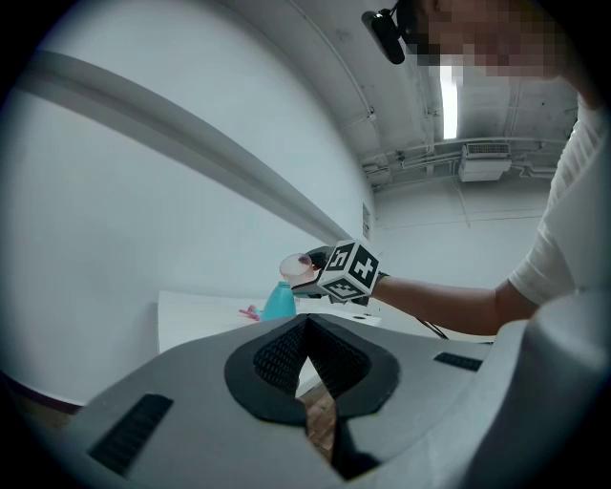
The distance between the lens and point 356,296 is 22.2 centimetres.
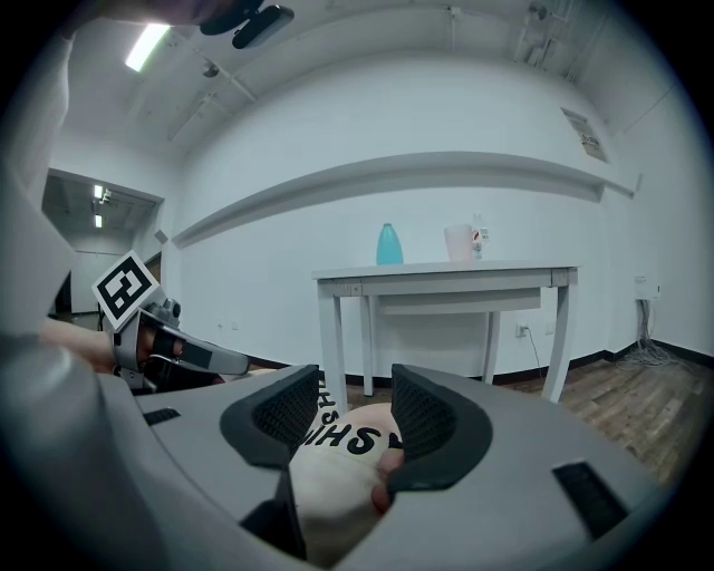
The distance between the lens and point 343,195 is 112.8 centimetres.
